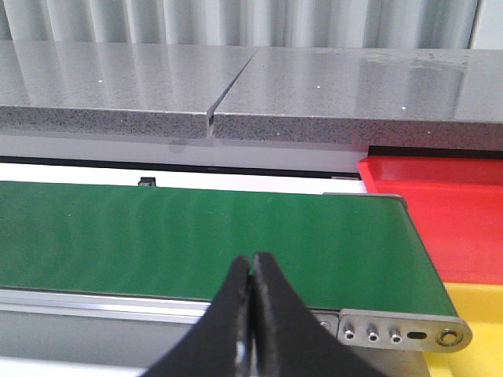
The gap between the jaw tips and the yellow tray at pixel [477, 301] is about 11.3 in.
